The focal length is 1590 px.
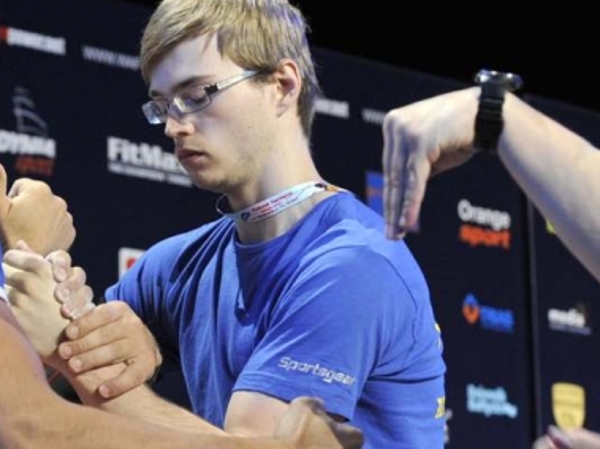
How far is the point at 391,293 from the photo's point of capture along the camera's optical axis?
2.10 m

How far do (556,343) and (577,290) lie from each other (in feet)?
0.99

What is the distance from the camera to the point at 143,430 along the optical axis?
5.19 ft

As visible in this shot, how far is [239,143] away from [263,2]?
0.25 meters

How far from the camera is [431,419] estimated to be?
7.13 feet

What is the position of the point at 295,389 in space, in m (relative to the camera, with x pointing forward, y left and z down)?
(1.94, 0.01, 0.20)

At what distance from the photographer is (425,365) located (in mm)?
2175

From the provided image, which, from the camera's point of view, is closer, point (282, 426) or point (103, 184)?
point (282, 426)

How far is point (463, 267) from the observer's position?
6.40 metres

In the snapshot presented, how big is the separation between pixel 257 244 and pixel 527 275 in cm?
446

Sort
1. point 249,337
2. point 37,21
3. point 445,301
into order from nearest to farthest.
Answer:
point 249,337, point 37,21, point 445,301

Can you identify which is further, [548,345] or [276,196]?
[548,345]

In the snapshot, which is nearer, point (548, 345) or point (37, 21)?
point (37, 21)

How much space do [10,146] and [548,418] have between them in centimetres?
266

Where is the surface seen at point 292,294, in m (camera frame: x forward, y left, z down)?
(2.09, 0.01, 0.09)

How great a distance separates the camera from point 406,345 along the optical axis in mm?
2136

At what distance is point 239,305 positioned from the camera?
2.27 metres

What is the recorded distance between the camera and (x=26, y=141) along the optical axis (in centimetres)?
508

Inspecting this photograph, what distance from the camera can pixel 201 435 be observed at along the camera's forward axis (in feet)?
5.32

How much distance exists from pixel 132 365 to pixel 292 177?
0.52 m

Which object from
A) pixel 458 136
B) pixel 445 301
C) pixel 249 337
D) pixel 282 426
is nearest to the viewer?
pixel 458 136

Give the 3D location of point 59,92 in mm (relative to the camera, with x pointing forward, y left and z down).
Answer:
(5224, 794, -437)

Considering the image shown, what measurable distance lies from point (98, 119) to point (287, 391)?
11.4 ft
